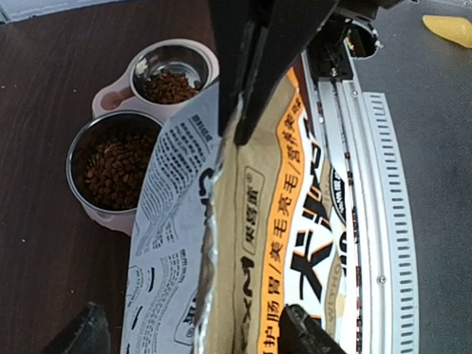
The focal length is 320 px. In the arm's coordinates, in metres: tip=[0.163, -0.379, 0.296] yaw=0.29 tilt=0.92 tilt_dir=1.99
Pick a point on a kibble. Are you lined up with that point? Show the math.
Kibble: pixel (110, 179)
Going straight down, the gripper lands at: (193, 322)
Offset right in the image ~ -0.137 m
Offset up in the image ~ 0.154 m
Image right, in the arm's axes = (cos(yaw), sin(yaw)) = (cos(0.29), sin(0.29)) = (0.958, 0.286)
Image up, in the arm's axes = (-sin(yaw), cos(yaw)) = (-0.286, 0.958)
Move = offset right * image right + offset up * image up = -0.137 * (0.958, 0.286) + 0.154 * (-0.286, 0.958) = (-0.175, 0.108) m
Goal = tip + move = (0.163, -0.379) + (-0.175, 0.108) = (-0.012, -0.271) m
Distance to move = sqrt((-0.175)**2 + 0.108**2) = 0.206 m
Lined up (within 0.02 m)? 0.206 >= 0.02, so no
